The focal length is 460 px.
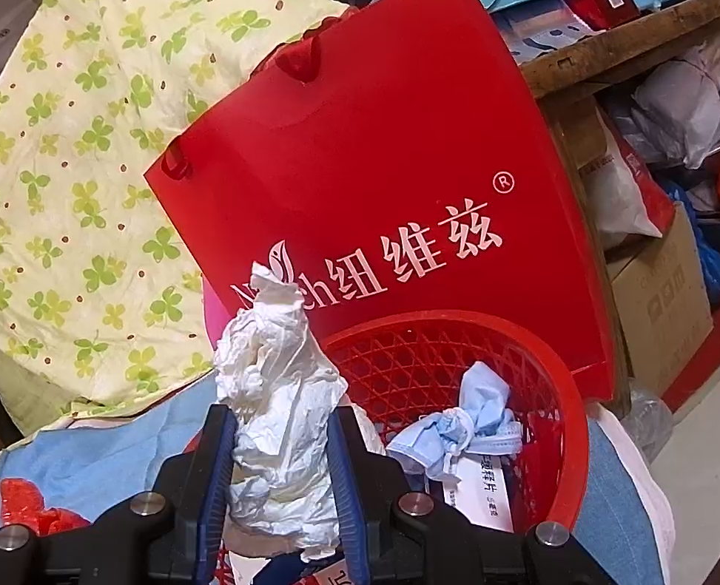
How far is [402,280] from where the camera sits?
1.057ft

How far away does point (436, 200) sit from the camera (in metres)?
0.29

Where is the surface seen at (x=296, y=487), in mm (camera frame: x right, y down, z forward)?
(-15, 51, 109)

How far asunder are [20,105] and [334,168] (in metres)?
1.35

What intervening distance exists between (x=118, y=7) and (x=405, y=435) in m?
1.29

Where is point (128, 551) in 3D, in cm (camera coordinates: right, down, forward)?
(-3.6, 4.4, 5.8)

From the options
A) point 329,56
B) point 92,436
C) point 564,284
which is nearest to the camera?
point 329,56

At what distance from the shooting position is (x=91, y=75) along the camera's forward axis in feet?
3.45

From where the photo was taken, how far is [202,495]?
0.260 ft

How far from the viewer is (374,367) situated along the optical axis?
0.33 metres

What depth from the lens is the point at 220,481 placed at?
9.0 cm

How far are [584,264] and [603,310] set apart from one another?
0.221 feet

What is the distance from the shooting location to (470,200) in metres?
0.28

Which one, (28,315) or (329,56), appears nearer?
(329,56)

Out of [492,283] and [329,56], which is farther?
[492,283]

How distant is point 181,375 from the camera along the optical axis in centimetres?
101.3

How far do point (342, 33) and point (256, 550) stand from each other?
0.27m

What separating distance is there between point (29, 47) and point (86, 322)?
36.90 inches

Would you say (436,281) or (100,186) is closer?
(436,281)

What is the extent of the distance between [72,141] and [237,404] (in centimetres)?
132.6

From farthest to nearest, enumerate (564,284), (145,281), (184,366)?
(145,281), (184,366), (564,284)

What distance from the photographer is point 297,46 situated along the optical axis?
24.9cm

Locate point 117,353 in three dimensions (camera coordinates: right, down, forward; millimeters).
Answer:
(-630, 163, 1050)
